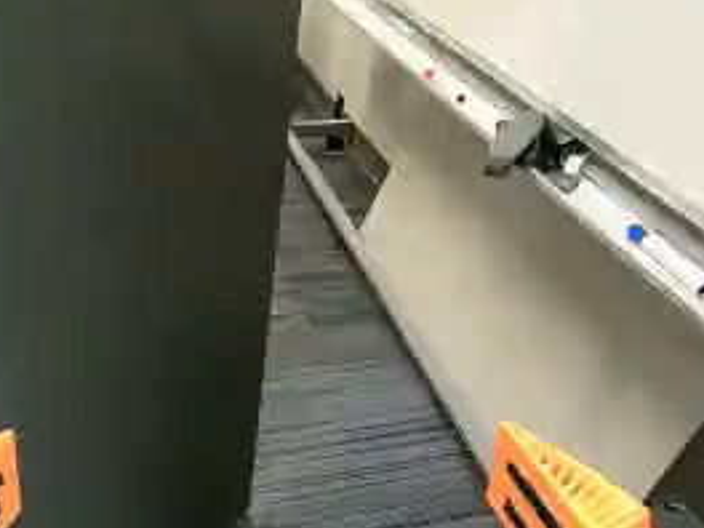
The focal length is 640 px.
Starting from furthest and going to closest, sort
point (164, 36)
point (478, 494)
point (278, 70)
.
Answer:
point (478, 494) > point (278, 70) > point (164, 36)

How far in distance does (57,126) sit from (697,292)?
0.658 metres

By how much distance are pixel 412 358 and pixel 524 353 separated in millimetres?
363

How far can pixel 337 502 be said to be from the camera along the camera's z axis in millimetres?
1191

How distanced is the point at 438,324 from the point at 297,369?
13.47 inches

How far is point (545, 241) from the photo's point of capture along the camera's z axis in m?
1.195

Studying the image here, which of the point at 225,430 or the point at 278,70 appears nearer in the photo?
the point at 278,70

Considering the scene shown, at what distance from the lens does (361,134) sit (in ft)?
7.571

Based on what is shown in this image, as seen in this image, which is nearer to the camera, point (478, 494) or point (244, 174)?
point (244, 174)

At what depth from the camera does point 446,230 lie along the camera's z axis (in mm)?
1492

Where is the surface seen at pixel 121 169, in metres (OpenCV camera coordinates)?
(-0.200, -0.083, 0.527)

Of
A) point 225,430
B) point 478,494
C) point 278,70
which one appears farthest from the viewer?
point 478,494

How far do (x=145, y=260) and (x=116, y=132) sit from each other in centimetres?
14.5

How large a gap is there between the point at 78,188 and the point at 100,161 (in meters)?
0.029

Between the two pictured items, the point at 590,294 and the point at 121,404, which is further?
the point at 590,294

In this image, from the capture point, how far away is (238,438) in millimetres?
959

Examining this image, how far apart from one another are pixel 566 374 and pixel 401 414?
384 mm

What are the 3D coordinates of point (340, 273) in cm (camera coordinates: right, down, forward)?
(-4.2, 2.4, 178.0)

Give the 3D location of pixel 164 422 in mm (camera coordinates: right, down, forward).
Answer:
(-237, 199, 760)

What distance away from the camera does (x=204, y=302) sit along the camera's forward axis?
71.9 centimetres

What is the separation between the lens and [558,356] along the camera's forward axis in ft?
3.842

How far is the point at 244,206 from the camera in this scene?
2.297ft

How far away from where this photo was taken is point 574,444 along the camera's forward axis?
1.140 metres
